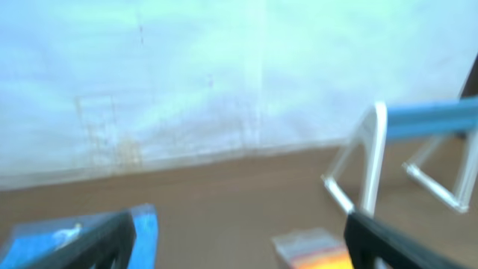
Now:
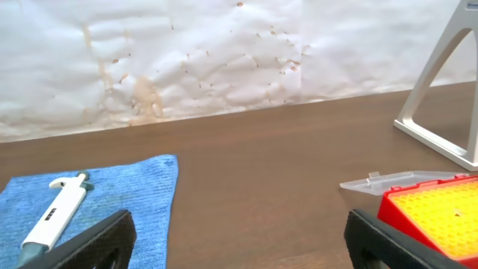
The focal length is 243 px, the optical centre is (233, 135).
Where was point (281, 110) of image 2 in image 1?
[242, 162]
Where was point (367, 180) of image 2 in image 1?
[294, 241]
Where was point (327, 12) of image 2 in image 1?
[280, 89]
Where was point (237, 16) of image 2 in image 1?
[208, 91]
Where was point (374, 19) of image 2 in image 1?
[317, 94]
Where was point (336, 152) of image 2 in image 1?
[278, 211]
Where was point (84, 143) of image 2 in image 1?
[74, 194]
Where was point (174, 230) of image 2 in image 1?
out of view
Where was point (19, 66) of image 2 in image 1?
[15, 131]
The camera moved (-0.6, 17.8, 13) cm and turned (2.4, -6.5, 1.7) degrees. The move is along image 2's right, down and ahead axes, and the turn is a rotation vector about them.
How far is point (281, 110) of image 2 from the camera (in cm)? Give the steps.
In image 1: (242, 162)
Lens distortion: small
Without the rotation = (242, 162) rotated by (-2.4, 6.5, -1.7) degrees = (271, 172)
Shift in y = 172 - 110 = 62 px
Pixels from centre = 172 - 135 = 37 px
Depth = (focal length * move down - pixels from centre * move ahead) / shift = (243 * 17.8 - 37 * 13) / 62 = (4325.4 - 481) / 62 = 3844.4 / 62 = 62.0 cm
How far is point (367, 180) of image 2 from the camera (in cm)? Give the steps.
In image 1: (294, 241)
Lens distortion: small
Without the rotation = (294, 241) rotated by (-2.4, 6.5, -1.7) degrees = (329, 255)
Shift in y = 255 - 180 = 75 px
Pixels from centre = 255 - 135 = 120 px
Depth = (focal length * move down - pixels from centre * move ahead) / shift = (243 * 17.8 - 120 * 13) / 75 = (4325.4 - 1560) / 75 = 2765.4 / 75 = 36.9 cm
